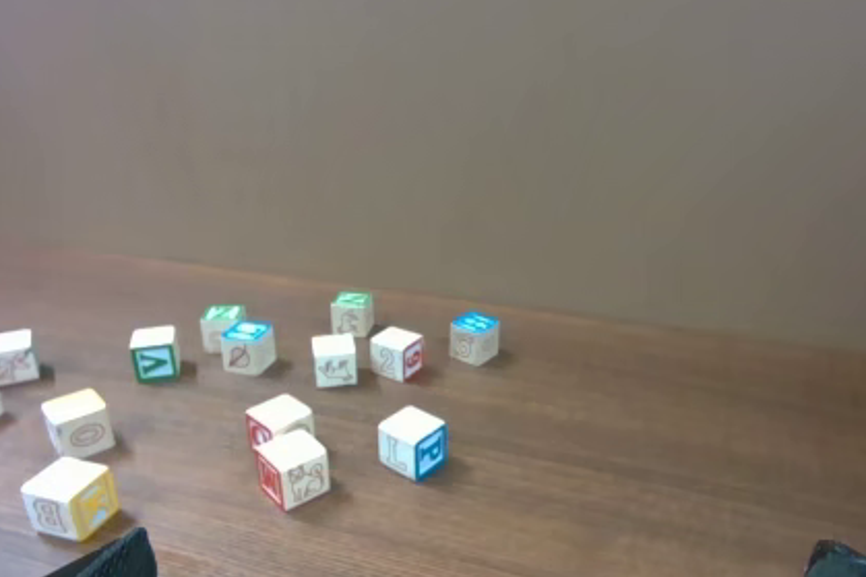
[request] To guard the pale cube at 69,495 against a sideways collision with the blue-faced cube at 414,433, on which side of the pale cube at 69,495 should a bumper go, left or right?
[reply] Right.
[request] In the image, which direction should the blue-faced cube at 414,433 be nudged to increase its distance from the pale cube at 69,495, right or left?
[reply] Right.
